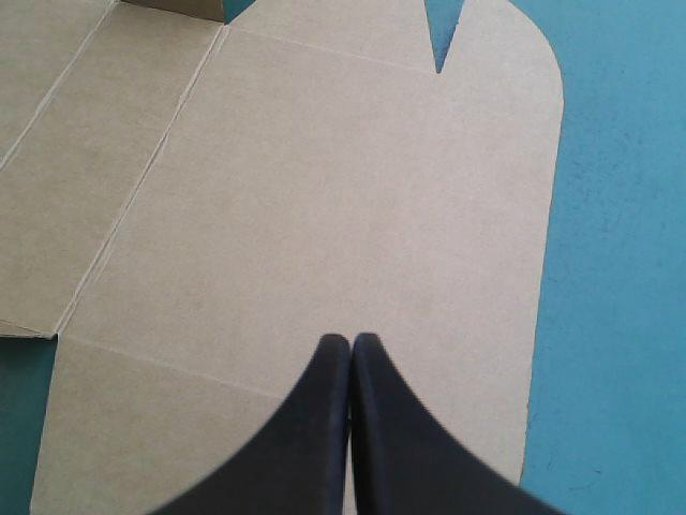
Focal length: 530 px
1. Distance of the spot at column 351, row 100 from the lens?
Its depth is about 40.2 cm.
2. which is deeper the spot at column 650, row 237 or the spot at column 540, row 413
It's the spot at column 650, row 237.
3. How much extra depth does the board at column 323, row 182 have over the spot at column 170, row 482?
9.2 cm behind.
